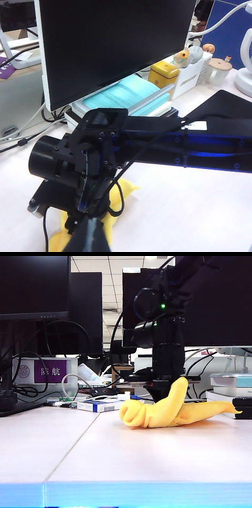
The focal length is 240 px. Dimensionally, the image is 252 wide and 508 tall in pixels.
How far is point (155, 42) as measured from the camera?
64.2cm

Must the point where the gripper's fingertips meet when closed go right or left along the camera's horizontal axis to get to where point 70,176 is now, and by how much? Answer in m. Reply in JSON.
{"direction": "left", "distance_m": 0.061}

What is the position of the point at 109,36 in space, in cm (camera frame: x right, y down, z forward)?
(-3.4, -18.3, 48.7)

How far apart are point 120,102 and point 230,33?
3.677 ft

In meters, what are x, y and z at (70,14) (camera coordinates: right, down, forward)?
(-0.091, -0.182, 0.387)

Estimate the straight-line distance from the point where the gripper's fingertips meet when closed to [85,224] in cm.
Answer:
0.7

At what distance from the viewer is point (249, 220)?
1.772 ft

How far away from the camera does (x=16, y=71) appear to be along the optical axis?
60.7 centimetres

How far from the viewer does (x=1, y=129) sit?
60.9cm

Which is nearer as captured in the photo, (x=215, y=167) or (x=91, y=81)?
(x=215, y=167)

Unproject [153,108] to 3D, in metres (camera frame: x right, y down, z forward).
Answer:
(0.078, -0.049, 0.693)

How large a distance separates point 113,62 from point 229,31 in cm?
119.1

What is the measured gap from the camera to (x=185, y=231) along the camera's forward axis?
1.642 ft

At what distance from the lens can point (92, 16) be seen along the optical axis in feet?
1.398

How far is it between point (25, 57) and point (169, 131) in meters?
0.576

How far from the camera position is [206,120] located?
27.0 centimetres

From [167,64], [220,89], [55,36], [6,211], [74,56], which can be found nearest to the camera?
[55,36]

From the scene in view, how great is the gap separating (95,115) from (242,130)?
0.533ft

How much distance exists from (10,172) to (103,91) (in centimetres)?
33.0

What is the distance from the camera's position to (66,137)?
1.086 feet

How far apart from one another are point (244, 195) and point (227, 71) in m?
0.578

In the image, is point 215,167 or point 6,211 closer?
point 215,167

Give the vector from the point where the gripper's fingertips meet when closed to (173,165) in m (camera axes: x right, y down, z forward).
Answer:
(0.064, 0.004, 0.165)

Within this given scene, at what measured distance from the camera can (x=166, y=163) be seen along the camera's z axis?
26.1 centimetres

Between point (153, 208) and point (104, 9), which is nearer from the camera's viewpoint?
point (104, 9)

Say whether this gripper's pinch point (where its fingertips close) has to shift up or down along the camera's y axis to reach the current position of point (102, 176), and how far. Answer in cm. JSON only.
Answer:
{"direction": "down", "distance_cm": 2.5}

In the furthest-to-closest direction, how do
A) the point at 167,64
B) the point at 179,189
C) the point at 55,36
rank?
1. the point at 167,64
2. the point at 179,189
3. the point at 55,36
